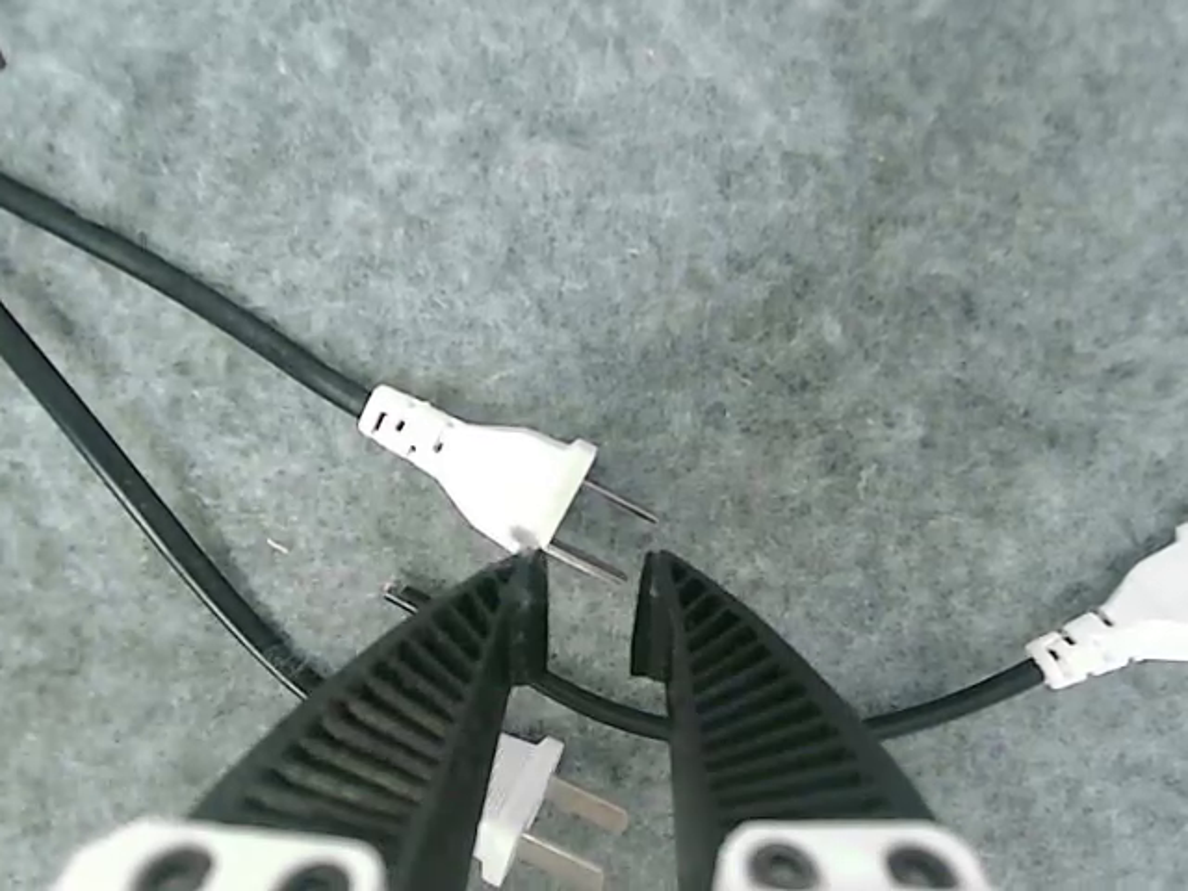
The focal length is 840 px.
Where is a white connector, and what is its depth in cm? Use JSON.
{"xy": [513, 481], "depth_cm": 14.2}
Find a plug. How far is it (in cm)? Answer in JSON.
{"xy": [526, 778], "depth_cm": 15.2}
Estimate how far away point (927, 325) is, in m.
0.154
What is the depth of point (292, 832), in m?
0.076
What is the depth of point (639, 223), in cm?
15.1
